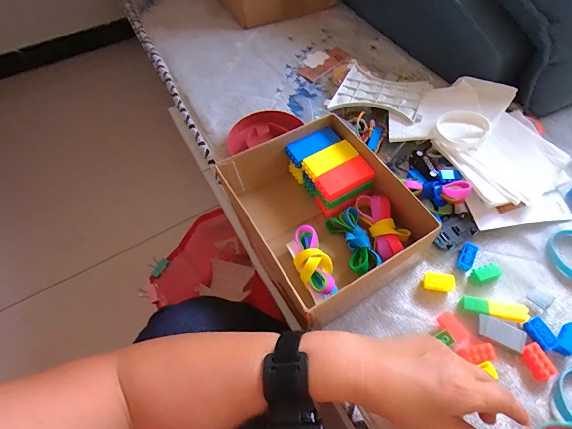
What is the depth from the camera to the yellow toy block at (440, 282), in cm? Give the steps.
Edge pixels: (421, 280), (455, 284)
Physical size parallel to the image plane ≈ 3.9 cm
Apparent size = √((455 − 421)² + (284 − 280)²) = 34 px
Focal length ≈ 350 px
Depth = focal length × physical size / apparent size = 350 × 3.9 / 34 = 40.1 cm
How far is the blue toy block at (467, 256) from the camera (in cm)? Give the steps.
Edge pixels: (472, 242), (461, 271)
Physical size parallel to the image plane ≈ 3.7 cm
Apparent size = √((472 − 461)² + (271 − 242)²) = 31 px
Depth = focal length × physical size / apparent size = 350 × 3.7 / 31 = 41.8 cm
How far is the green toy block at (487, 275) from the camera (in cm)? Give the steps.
Edge pixels: (469, 280), (501, 268)
Physical size parallel to the image plane ≈ 3.9 cm
Apparent size = √((501 − 469)² + (280 − 268)²) = 34 px
Depth = focal length × physical size / apparent size = 350 × 3.9 / 34 = 40.1 cm
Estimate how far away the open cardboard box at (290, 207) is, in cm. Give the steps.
Edge pixels: (278, 136), (379, 289)
Physical size parallel to the image plane ≈ 22.1 cm
Apparent size = √((379 − 278)² + (289 − 136)²) = 183 px
Depth = focal length × physical size / apparent size = 350 × 22.1 / 183 = 42.3 cm
